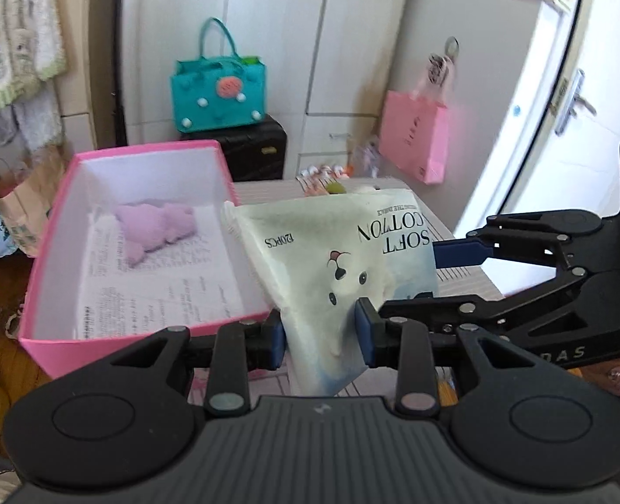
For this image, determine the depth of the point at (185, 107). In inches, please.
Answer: 34.3 in
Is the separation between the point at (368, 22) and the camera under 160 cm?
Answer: yes
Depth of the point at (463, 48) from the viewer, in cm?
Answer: 82.3 cm
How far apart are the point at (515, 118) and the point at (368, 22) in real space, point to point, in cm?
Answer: 69.0 cm
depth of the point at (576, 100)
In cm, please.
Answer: 64.6 cm
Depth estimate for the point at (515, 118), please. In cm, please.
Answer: 73.6 cm
